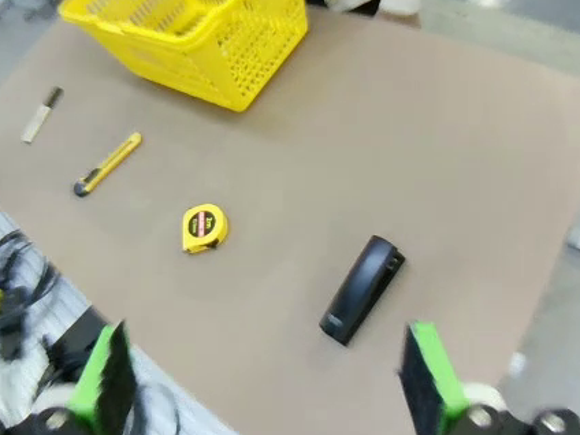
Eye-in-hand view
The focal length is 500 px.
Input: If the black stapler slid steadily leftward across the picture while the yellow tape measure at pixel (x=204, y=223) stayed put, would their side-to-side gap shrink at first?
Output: Yes
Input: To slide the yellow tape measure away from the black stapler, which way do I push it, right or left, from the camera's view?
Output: Left
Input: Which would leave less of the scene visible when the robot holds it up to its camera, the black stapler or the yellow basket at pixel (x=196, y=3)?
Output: The yellow basket
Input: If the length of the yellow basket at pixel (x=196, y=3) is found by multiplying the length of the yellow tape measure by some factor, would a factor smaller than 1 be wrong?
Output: Yes
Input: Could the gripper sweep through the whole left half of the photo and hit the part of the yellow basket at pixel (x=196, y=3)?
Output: Yes
